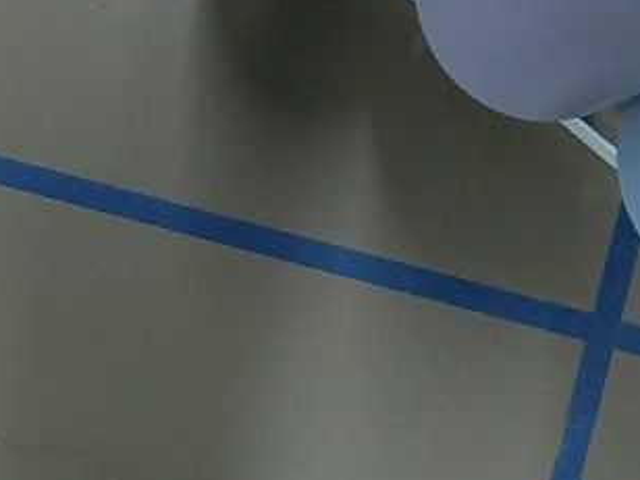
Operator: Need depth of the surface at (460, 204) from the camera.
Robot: It's roughly 0.339 meters from the lens.
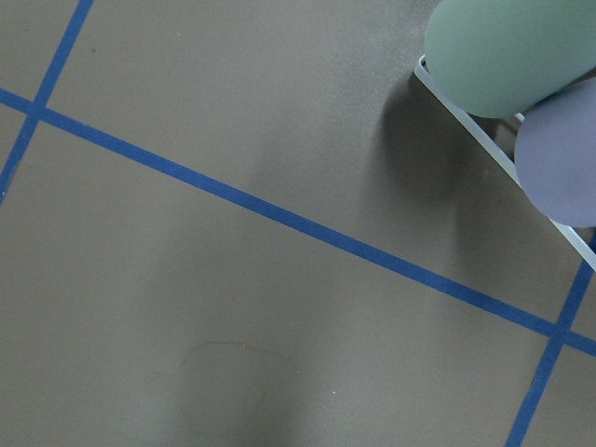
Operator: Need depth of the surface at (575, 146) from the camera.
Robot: It's roughly 0.195 meters from the lens.
